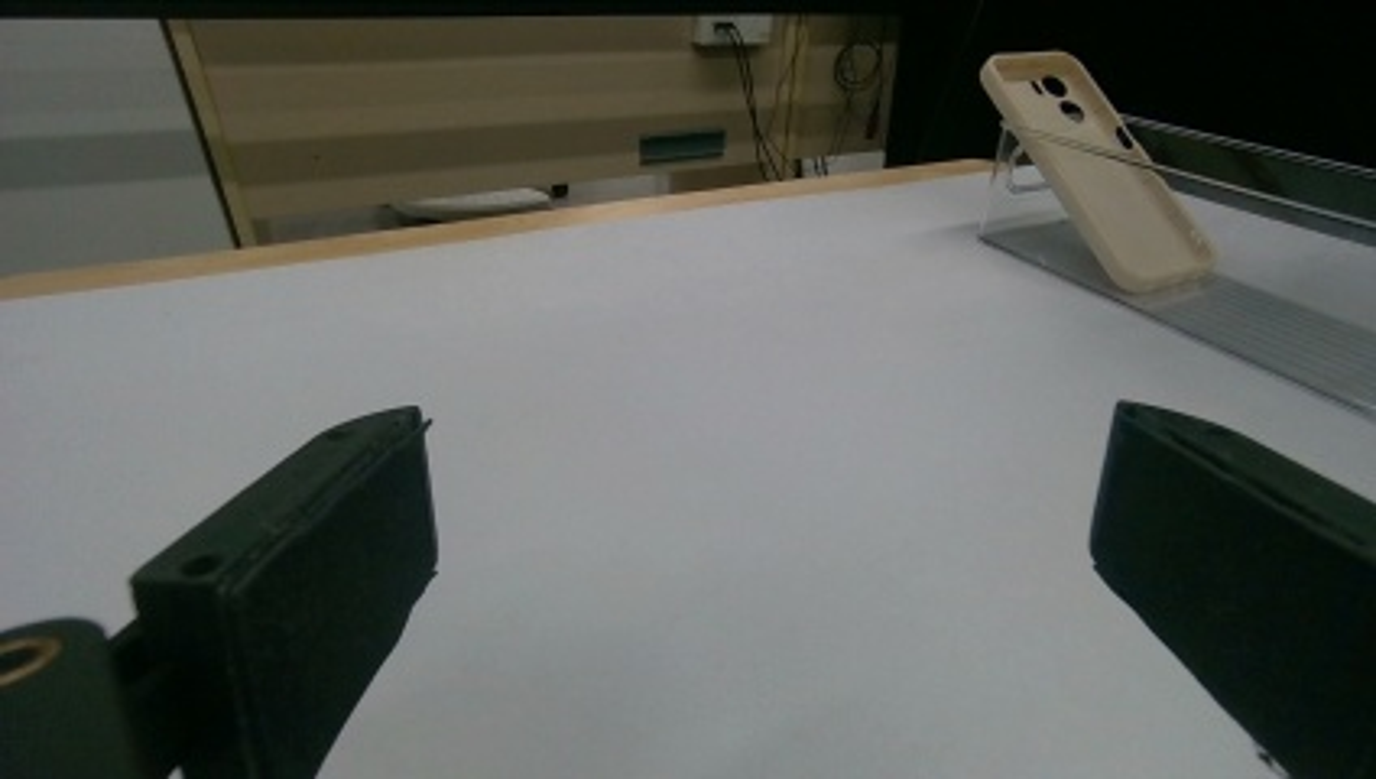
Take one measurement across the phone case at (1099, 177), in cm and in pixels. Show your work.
True size ≈ 16.9 cm
Opposite edges: (1011, 54), (1176, 283)
Size in the image = √((1176 - 1011)² + (283 - 54)²) = 282 px
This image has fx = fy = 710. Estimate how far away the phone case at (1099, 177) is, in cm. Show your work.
Depth = focal length × true size / size in the image = 710 × 16.9 / 282 = 42.5 cm
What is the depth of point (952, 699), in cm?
17.2
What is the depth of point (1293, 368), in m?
0.32
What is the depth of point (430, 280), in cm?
37.1
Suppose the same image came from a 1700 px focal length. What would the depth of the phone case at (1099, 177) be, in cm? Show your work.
Depth = focal length × true size / size in the image = 1700 × 16.9 / 282 = 101.9 cm
